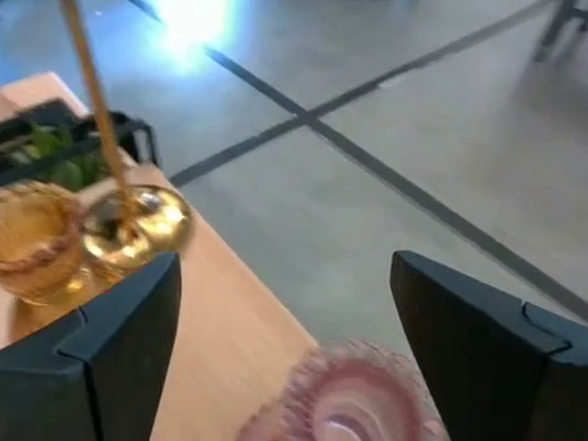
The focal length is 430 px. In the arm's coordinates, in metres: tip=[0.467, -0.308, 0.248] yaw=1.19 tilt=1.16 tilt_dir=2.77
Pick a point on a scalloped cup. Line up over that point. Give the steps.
Scalloped cup: at (19, 241)
Spot straight below the gripper: (285, 418)
Gap right in the picture ~ -0.090 m
Gap up in the picture ~ 0.028 m
Picture right, in the arm's axes = (cos(yaw), sin(yaw)) = (cos(1.19), sin(1.19)) = (0.372, 0.928)
Picture up, in the arm's axes = (-sin(yaw), cos(yaw)) = (-0.928, 0.372)
Move = gap right * picture right + gap up * picture up = -0.090 * (0.372, 0.928) + 0.028 * (-0.928, 0.372) = (-0.059, -0.073) m
Target = tip + move = (0.467, -0.308) + (-0.059, -0.073) = (0.408, -0.381) m
Length of the move = sqrt((-0.059)**2 + (-0.073)**2) = 0.094 m
Lined up to begin with (within 0.02 m)? 0.094 >= 0.02, so no
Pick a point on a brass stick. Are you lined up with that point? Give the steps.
Brass stick: at (98, 90)
Spot straight below the gripper: (285, 418)
Gap right in the picture ~ -0.077 m
Gap up in the picture ~ 0.095 m
Picture right, in the arm's axes = (cos(yaw), sin(yaw)) = (cos(1.19), sin(1.19)) = (0.372, 0.928)
Picture up, in the arm's axes = (-sin(yaw), cos(yaw)) = (-0.928, 0.372)
Move = gap right * picture right + gap up * picture up = -0.077 * (0.372, 0.928) + 0.095 * (-0.928, 0.372) = (-0.117, -0.036) m
Target = tip + move = (0.467, -0.308) + (-0.117, -0.036) = (0.350, -0.344) m
Length of the move = sqrt((-0.117)**2 + (-0.036)**2) = 0.122 m
Lined up (within 0.02 m)? 0.122 >= 0.02, so no
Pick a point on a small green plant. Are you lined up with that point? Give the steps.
Small green plant: at (78, 171)
Spot straight below the gripper: (285, 418)
Gap right in the picture ~ -0.157 m
Gap up in the picture ~ 0.198 m
Picture right, in the arm's axes = (cos(yaw), sin(yaw)) = (cos(1.19), sin(1.19)) = (0.372, 0.928)
Picture up, in the arm's axes = (-sin(yaw), cos(yaw)) = (-0.928, 0.372)
Move = gap right * picture right + gap up * picture up = -0.157 * (0.372, 0.928) + 0.198 * (-0.928, 0.372) = (-0.242, -0.072) m
Target = tip + move = (0.467, -0.308) + (-0.242, -0.072) = (0.225, -0.380) m
Length of the move = sqrt((-0.242)**2 + (-0.072)**2) = 0.252 m
Lined up (within 0.02 m)? 0.252 >= 0.02, so no
